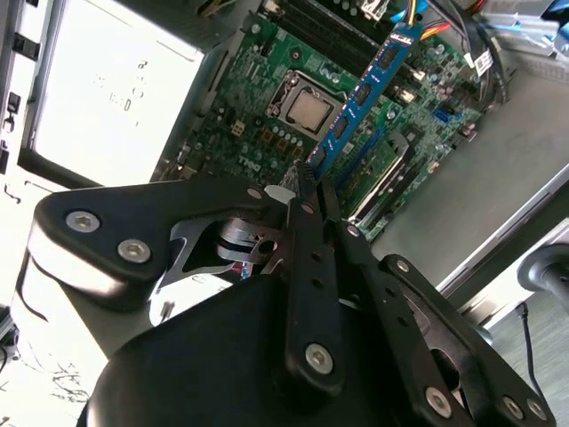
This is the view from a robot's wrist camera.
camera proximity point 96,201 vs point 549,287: point 96,201
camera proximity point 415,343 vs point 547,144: point 415,343
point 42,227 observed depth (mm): 71
